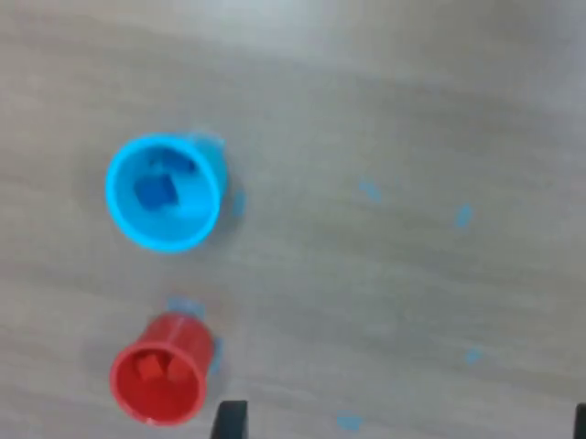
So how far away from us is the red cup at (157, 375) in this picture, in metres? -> 0.612m.
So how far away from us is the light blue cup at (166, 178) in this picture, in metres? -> 0.535m.
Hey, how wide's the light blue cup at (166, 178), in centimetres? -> 10.2cm.
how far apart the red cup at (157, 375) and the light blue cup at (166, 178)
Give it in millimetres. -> 224mm.
